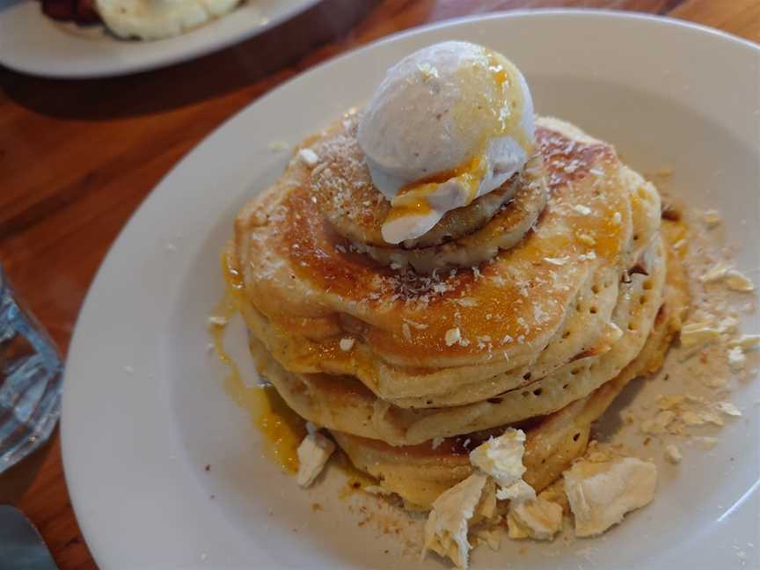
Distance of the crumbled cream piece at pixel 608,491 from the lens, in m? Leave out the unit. 0.307
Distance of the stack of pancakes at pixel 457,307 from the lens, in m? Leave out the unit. 0.304
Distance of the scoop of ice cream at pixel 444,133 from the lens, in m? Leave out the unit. 0.294
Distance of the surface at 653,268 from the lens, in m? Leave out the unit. 0.343
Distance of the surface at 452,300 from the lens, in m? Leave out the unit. 0.306
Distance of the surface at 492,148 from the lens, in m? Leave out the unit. 0.300
